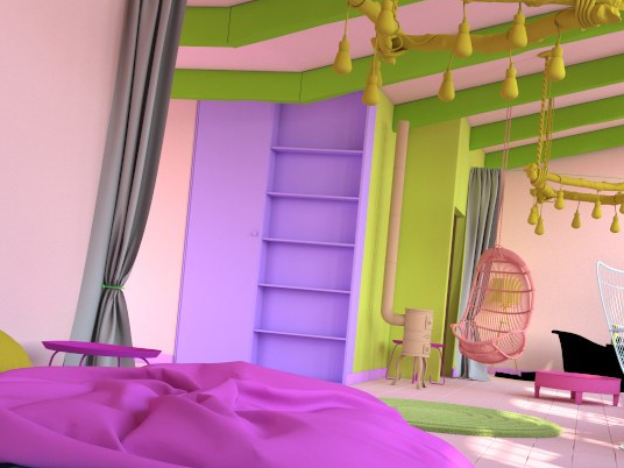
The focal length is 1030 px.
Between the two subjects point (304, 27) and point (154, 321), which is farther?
point (154, 321)

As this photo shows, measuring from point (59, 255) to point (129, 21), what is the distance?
4.98ft

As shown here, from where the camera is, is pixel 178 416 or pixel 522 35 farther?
pixel 522 35

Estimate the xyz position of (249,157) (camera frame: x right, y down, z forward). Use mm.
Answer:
(-641, -781, 10655)

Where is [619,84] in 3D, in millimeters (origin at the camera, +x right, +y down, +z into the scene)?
(3653, -1770, 12391)

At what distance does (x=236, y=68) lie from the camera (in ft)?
32.3

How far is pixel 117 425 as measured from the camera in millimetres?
2892

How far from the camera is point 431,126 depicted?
1245 cm

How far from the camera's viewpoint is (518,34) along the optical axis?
5345mm

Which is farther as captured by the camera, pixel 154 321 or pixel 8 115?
pixel 154 321

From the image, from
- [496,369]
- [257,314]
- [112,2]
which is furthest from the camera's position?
[496,369]

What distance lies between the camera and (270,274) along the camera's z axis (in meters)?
10.7

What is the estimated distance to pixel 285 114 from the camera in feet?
35.7

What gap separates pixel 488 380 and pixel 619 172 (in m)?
3.97

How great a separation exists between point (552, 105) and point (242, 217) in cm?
457

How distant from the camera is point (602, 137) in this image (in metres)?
14.9

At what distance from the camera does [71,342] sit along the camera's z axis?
5349 millimetres

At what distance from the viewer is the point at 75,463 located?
8.71ft

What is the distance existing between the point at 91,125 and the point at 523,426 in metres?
3.61

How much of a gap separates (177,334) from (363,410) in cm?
721

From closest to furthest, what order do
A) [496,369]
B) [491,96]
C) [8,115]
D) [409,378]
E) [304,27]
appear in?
1. [8,115]
2. [304,27]
3. [491,96]
4. [409,378]
5. [496,369]

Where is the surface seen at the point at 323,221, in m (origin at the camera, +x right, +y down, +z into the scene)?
(0.11, -0.12, 10.66)

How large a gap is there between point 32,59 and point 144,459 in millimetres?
3085
